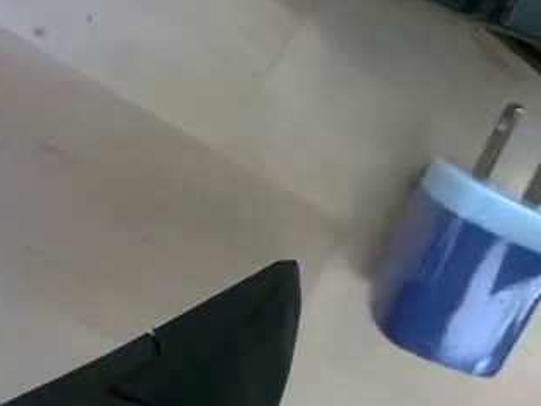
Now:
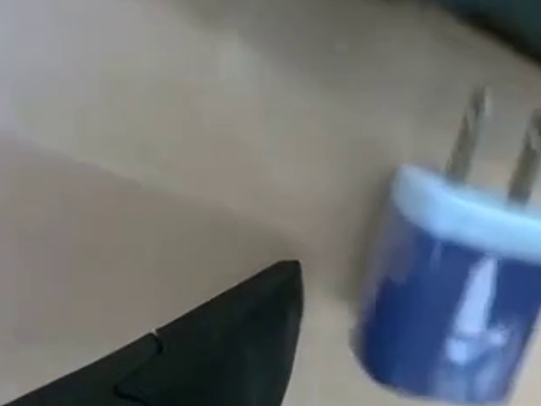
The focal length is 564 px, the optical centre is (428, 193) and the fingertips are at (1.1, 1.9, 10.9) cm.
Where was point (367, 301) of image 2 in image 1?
[387, 273]
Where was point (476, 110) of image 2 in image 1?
[507, 120]
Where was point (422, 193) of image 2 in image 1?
[452, 179]
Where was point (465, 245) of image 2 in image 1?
[484, 228]
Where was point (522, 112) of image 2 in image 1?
out of view
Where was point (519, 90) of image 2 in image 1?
out of view
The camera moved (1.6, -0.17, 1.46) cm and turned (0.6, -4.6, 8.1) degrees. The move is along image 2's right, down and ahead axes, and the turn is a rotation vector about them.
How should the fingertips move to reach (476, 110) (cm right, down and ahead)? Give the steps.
In image 1: (507, 120)
Lens distortion: small
With the camera's turn undone = (507, 120) rotated by (-0.6, 4.6, -8.1) degrees = (543, 111)
Disparity in x = 543 − 476 = 67 px
Pixels from centre = 543 − 428 = 115 px
Depth = (focal length × move right − pixels from centre × move ahead) / disparity = (564 × 1.6 − 115 × 1.46) / 67 = (902.4 − 167.9) / 67 = 734.5 / 67 = 11.0 cm
Right of the camera = (x − centre x) × depth / focal length = (476 − 428) × 11.0 / 564 = 0.9 cm
Down from the camera = (y − centre y) × depth / focal length = (110 − 193) × 11.0 / 564 = -1.6 cm
From the fingertips = (right, down, depth) − fingertips = (0.9, -1.6, 11.0) − (1.1, 1.9, 10.9) = (-0.2, -3.5, 0.1) cm
Between the fingers? no
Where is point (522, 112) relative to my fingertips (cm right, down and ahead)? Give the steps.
In image 1: out of view, so can't triangulate
Depth by eye ≈ 11.6 cm
Right of the camera = (x − centre x) × depth / focal length = (522 − 428) × 11.6 / 564 = 1.9 cm
Down from the camera = (y − centre y) × depth / focal length = (112 − 193) × 11.6 / 564 = -1.7 cm
From the fingertips = (right, down, depth) − fingertips = (1.9, -1.7, 11.6) − (1.1, 1.9, 10.9) = (0.8, -3.6, 0.7) cm
Between the fingers? no
